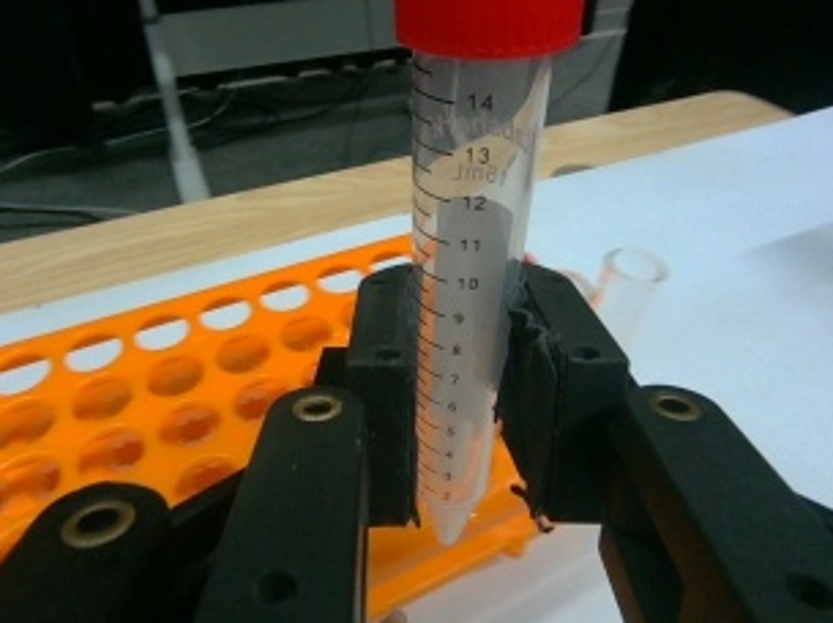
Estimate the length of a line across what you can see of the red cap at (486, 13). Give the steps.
True span: about 1.8 cm
Endpoints: (397, 13), (583, 13)
Span in pixels = 583 - 397 = 186 px
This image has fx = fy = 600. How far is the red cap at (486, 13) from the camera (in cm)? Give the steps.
Distance = focal length * true span / span in pixels = 600 * 1.8 / 186 = 5.8 cm
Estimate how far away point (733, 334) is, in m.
0.282
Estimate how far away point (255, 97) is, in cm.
197.4
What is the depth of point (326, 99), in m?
1.980
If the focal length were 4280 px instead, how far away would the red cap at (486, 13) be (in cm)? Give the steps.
Distance = focal length * true span / span in pixels = 4280 * 1.8 / 186 = 41.4 cm
